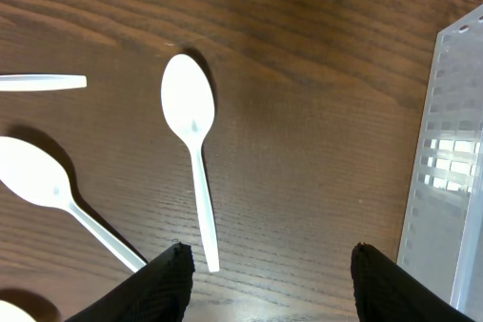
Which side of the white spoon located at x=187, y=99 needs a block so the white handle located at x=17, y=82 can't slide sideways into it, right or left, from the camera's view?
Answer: left
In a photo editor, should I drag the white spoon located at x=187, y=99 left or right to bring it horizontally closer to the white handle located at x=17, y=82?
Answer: left
